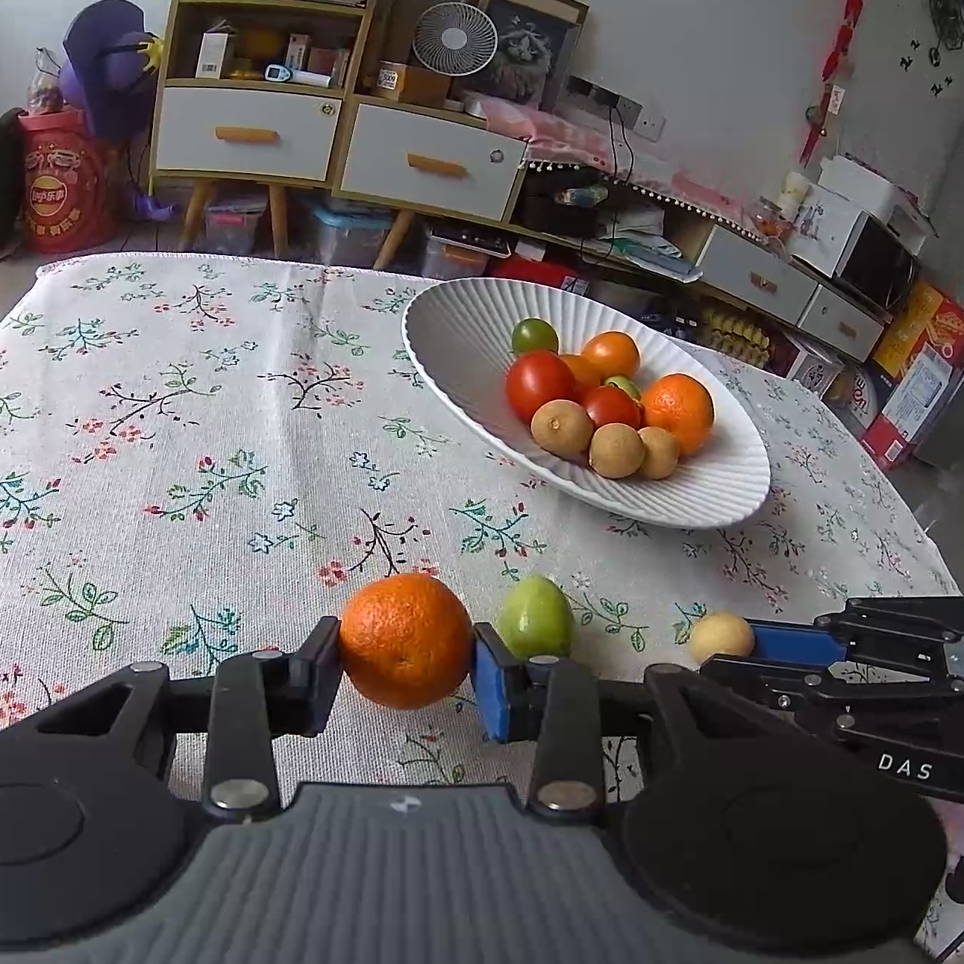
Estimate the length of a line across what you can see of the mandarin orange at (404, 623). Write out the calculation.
True size: about 3.4 cm
Edges: (400, 574), (413, 709)
Apparent size = sqrt((413 - 400)^2 + (709 - 574)^2) = 136 px
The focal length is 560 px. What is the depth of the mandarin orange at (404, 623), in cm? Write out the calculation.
Distance from the camera = focal length * true size / apparent size = 560 * 3.4 / 136 = 14.0 cm
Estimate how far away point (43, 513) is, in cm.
18.1
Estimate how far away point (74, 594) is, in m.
0.163
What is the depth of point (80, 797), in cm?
5.2
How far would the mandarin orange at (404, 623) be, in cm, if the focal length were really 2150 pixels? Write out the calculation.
Distance from the camera = focal length * true size / apparent size = 2150 * 3.4 / 136 = 53.8 cm
